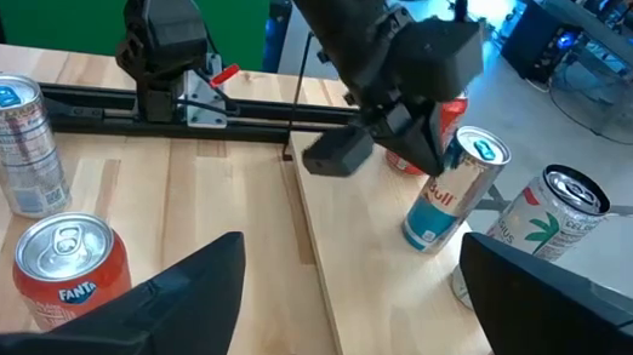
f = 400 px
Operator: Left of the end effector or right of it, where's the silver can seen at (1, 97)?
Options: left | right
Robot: left
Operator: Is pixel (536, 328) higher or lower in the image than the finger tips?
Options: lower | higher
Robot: lower
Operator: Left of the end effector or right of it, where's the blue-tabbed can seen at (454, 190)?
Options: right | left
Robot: right
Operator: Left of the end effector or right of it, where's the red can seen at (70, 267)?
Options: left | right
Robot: left
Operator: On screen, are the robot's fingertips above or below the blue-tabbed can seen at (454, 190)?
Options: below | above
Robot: below
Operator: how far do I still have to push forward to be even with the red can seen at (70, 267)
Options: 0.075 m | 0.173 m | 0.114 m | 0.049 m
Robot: 0.114 m
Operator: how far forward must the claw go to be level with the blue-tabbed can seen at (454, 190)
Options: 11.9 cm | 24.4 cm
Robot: 24.4 cm
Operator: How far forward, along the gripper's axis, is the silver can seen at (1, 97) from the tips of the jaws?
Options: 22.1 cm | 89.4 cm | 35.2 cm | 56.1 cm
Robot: 22.1 cm
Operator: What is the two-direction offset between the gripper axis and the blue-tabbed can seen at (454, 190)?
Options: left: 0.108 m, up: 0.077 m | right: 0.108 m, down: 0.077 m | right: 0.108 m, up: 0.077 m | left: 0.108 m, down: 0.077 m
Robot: right: 0.108 m, down: 0.077 m
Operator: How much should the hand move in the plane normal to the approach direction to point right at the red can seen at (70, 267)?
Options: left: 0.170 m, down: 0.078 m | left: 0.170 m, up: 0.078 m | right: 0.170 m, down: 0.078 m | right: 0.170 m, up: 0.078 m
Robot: left: 0.170 m, down: 0.078 m
